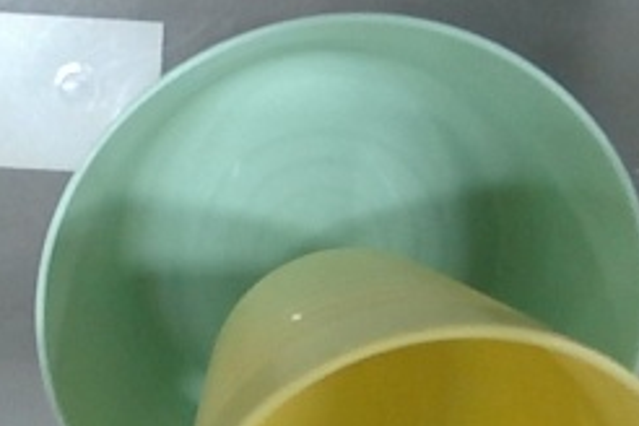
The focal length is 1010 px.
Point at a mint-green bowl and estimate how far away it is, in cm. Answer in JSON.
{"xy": [383, 131], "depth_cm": 23.4}
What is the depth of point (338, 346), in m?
0.141
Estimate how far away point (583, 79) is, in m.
0.234
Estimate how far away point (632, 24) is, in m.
0.231
